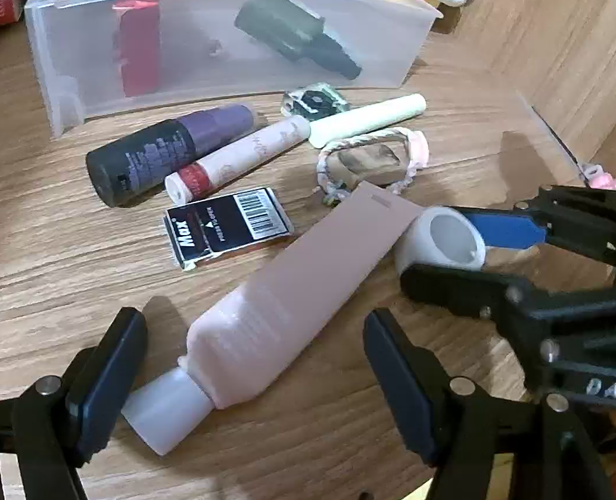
How do pixel x=114, y=175 and pixel x=149, y=100 compare, which is closer to the camera? Answer in a sentence. -> That's pixel x=114, y=175.
What's the spatial distance between pixel x=366, y=258 and pixel x=114, y=175? Tell me briefly. -> Roughly 4 inches.
How much distance separates the camera from pixel x=377, y=399? Answer in a sentence. -> The depth is 5 inches.
Range to pixel x=104, y=294? Answer in a sentence. -> I'd estimate 5 inches.
In terms of distance from the camera, by what margin does pixel x=439, y=101 exceed pixel x=366, y=258? Answer in a sentence. -> My estimate is 5 inches.
How far back from the lens is pixel x=424, y=88? Tell me briefly. -> 11 inches from the camera.
